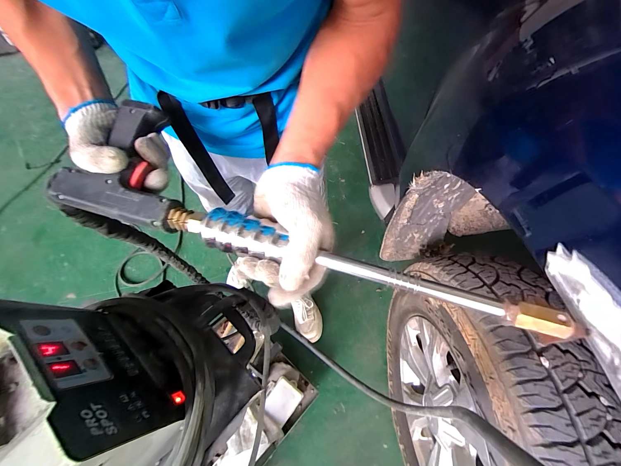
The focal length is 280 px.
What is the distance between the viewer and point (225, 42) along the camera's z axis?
0.836 feet

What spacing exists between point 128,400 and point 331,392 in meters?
0.797

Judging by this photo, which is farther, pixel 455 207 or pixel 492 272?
pixel 455 207

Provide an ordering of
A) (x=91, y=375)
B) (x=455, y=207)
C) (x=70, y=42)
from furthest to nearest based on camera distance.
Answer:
(x=455, y=207) > (x=70, y=42) > (x=91, y=375)

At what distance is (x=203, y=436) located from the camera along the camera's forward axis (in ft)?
1.188

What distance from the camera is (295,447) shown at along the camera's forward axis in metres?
0.874

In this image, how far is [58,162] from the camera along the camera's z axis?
1571 mm

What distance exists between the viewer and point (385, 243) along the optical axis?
2.857 feet

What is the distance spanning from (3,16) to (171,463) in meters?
0.539

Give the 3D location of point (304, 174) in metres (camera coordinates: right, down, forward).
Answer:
(-0.006, -0.060, 0.284)

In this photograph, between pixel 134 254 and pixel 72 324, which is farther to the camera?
pixel 134 254

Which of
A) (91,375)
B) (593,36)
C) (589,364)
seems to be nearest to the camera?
(91,375)

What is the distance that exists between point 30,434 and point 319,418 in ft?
2.840

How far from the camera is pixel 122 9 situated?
0.224m

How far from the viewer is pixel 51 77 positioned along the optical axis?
0.333 m

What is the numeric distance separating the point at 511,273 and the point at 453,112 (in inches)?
19.68

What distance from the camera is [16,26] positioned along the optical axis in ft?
1.020

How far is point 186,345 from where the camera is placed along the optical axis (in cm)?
39.6

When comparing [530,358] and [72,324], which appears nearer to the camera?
[72,324]

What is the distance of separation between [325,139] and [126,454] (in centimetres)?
37.4

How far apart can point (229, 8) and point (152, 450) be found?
46.1cm

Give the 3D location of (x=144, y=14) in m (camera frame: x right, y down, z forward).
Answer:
(-0.129, -0.170, 0.216)

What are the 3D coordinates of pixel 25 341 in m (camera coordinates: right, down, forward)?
(-0.275, 0.105, 0.269)
